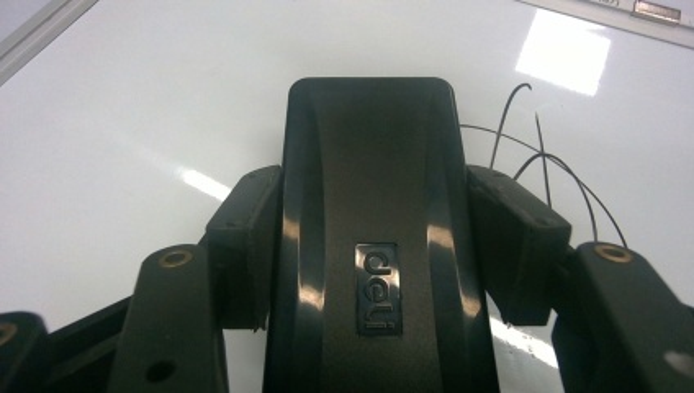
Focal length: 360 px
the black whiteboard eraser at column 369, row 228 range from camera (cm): 8
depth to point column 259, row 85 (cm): 15
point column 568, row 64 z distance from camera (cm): 15
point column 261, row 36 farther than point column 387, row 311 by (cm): 9
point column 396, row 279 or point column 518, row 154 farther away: point column 518, row 154
